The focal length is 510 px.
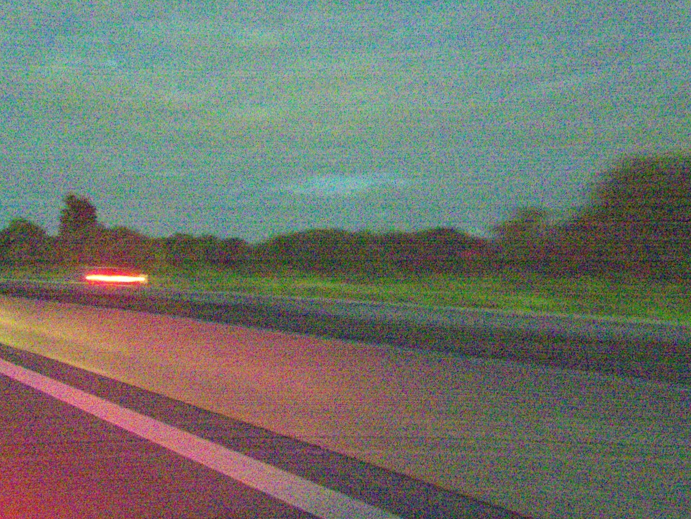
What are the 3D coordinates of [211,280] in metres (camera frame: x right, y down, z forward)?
(-11.33, 1.69, 43.02)

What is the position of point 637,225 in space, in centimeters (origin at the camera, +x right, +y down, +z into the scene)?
(1330, -152, 2389)

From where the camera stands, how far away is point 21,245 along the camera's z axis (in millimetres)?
77658

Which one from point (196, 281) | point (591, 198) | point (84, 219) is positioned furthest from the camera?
point (84, 219)

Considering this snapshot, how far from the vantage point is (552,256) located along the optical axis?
26.5 m

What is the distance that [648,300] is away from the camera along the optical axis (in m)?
23.0

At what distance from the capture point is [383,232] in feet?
113

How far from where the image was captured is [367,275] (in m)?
33.9

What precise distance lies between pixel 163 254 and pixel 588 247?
38391mm

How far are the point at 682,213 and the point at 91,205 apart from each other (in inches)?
2572

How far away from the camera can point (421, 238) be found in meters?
32.0

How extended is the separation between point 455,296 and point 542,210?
6301 millimetres

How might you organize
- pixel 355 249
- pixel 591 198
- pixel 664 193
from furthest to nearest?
1. pixel 355 249
2. pixel 591 198
3. pixel 664 193

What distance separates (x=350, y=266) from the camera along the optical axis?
3467 centimetres

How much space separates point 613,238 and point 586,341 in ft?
69.3

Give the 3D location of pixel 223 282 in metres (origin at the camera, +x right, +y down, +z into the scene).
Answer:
(-9.41, 1.75, 39.50)

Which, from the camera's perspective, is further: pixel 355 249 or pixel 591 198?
pixel 355 249

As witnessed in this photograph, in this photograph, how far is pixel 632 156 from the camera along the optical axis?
25.0m

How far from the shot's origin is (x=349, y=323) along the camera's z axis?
26.0ft

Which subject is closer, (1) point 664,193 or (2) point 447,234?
(1) point 664,193

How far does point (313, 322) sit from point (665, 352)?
193 inches

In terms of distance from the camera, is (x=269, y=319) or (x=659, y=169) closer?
(x=269, y=319)

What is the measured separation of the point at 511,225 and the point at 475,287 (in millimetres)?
3878
